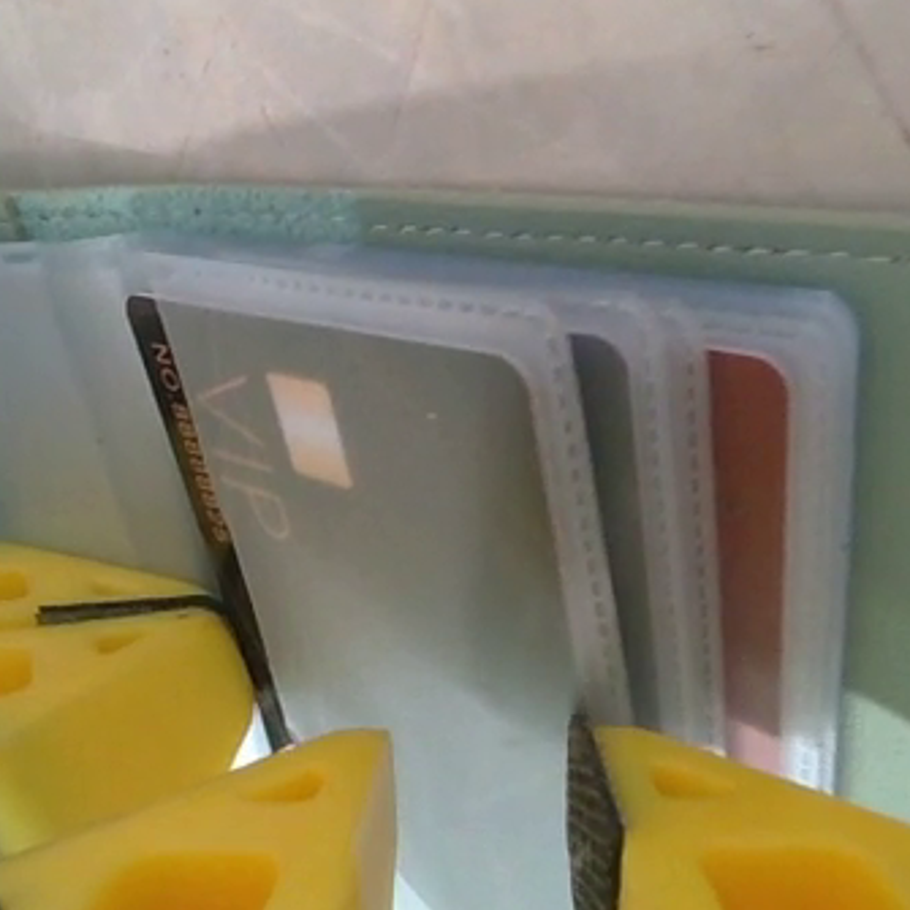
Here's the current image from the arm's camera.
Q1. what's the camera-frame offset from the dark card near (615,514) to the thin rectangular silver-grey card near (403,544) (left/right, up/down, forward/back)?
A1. Left 0.019 m, down 0.004 m, forward 0.010 m.

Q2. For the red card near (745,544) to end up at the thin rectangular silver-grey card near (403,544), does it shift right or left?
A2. Left.

